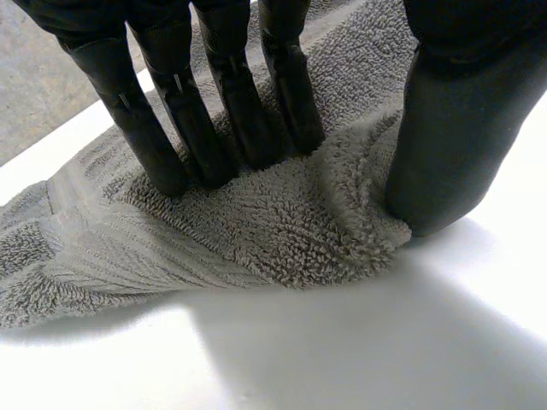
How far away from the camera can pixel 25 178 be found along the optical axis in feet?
1.569

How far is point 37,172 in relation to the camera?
1.548ft

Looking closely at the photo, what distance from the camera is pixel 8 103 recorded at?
55.5 centimetres

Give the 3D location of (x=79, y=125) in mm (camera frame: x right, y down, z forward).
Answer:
(-328, -139, 559)

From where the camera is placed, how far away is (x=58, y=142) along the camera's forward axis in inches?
21.18

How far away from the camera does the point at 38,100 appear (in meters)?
0.574

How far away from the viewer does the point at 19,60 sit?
1.780 ft

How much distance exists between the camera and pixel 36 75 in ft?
1.839

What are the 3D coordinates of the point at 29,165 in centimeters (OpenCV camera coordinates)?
(-37.8, -6.6, 51.3)

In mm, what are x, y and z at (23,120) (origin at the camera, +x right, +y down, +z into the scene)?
(-433, -150, 574)

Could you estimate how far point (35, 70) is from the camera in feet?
1.829

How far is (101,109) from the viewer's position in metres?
0.571
